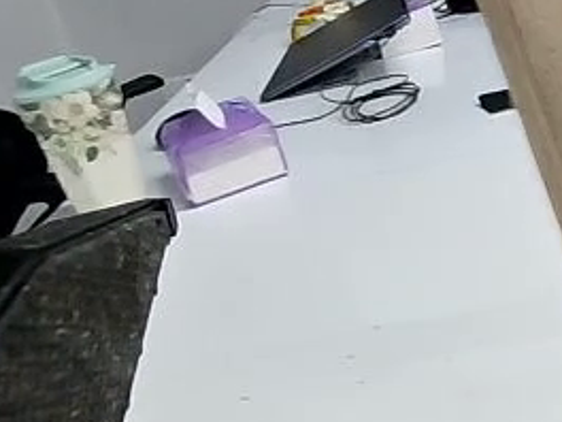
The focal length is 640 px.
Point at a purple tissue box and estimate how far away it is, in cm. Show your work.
Position in the image: (216, 148)
Edges: (169, 161), (272, 120)
Apparent size = √((272 - 169)² + (161 - 120)²) = 111 px
Real size ≈ 10.0 cm
Depth = focal length · real size / apparent size = 640 · 10.0 / 111 = 57.7 cm
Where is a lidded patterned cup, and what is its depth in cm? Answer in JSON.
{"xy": [81, 131], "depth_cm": 53.4}
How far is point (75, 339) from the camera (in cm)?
7.2
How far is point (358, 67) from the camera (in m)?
0.911
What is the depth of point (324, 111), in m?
0.766
